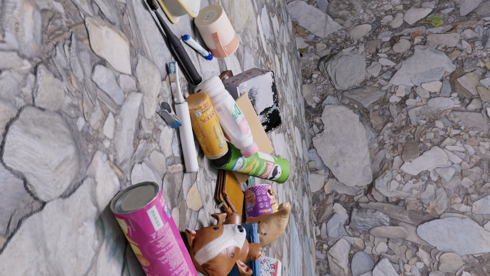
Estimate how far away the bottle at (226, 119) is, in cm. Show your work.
Edges: (204, 80), (253, 153)
Physical size ~ 20.1 cm
Size in the image = sqrt((253 - 204)**2 + (153 - 80)**2) = 88 px
Focal length ~ 350 px
Depth = focal length * physical size / size in the image = 350 * 20.1 / 88 = 79.9 cm
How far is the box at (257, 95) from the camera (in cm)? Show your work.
Edges: (253, 67), (267, 132)
Physical size ~ 18.8 cm
Size in the image = sqrt((267 - 253)**2 + (132 - 67)**2) = 66 px
Depth = focal length * physical size / size in the image = 350 * 18.8 / 66 = 99.7 cm
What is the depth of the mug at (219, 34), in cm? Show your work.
Edges: (205, 7), (229, 55)
Physical size ~ 13.5 cm
Size in the image = sqrt((229 - 205)**2 + (55 - 7)**2) = 54 px
Depth = focal length * physical size / size in the image = 350 * 13.5 / 54 = 87.5 cm
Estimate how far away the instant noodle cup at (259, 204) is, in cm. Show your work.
Edges: (245, 213), (278, 205)
Physical size ~ 10.1 cm
Size in the image = sqrt((278 - 245)**2 + (213 - 205)**2) = 34 px
Depth = focal length * physical size / size in the image = 350 * 10.1 / 34 = 104.0 cm
